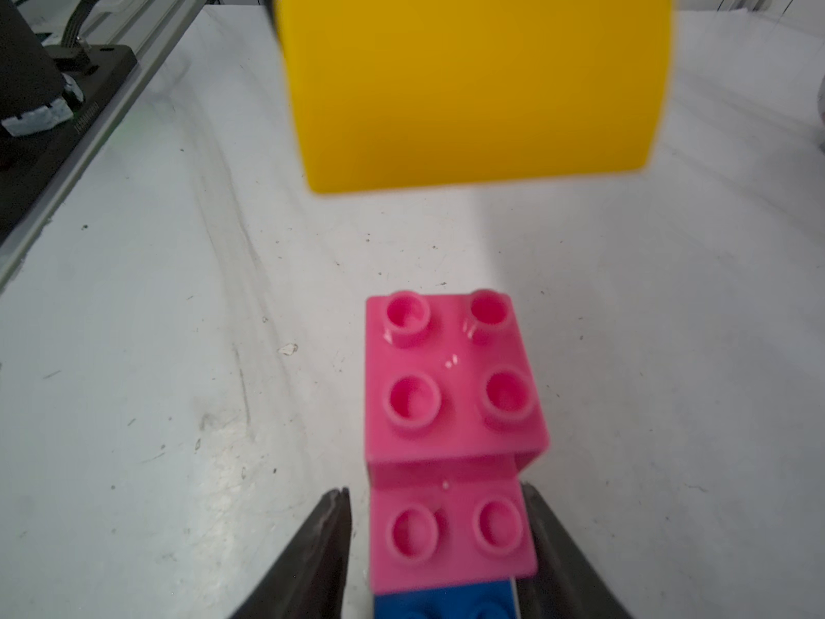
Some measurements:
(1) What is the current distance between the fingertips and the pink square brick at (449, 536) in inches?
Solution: 1.3 in
